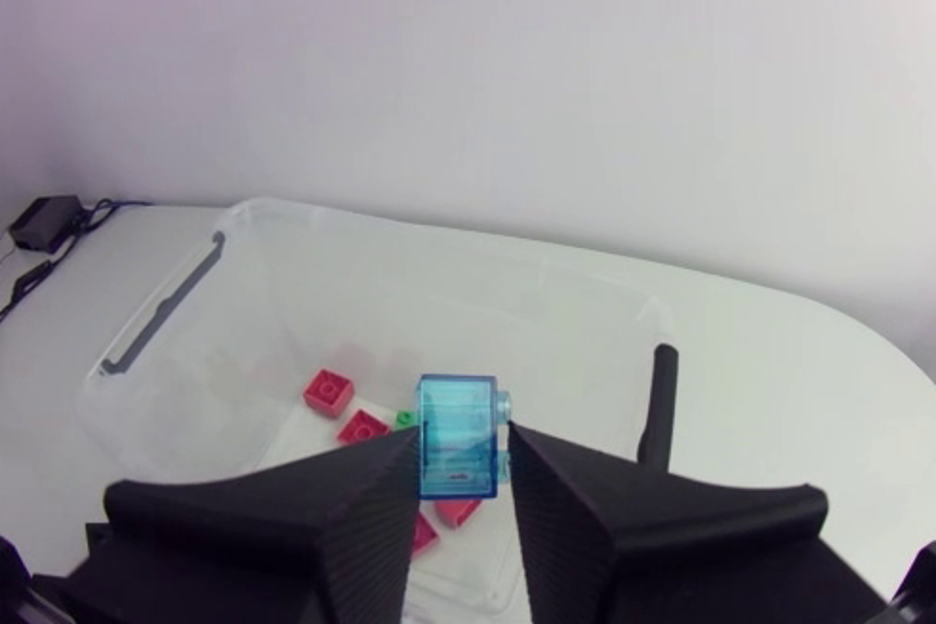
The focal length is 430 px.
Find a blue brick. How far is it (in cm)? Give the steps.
Location: (460, 437)
Edge pixels: (463, 376), (463, 497)
Span in pixels = 497 - 376 = 121 px
True span ≈ 3.1 cm
Depth = focal length * true span / span in pixels = 430 * 3.1 / 121 = 11.0 cm
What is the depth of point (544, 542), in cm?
6.9
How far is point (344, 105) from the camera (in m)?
0.431
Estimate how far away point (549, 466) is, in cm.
6.9
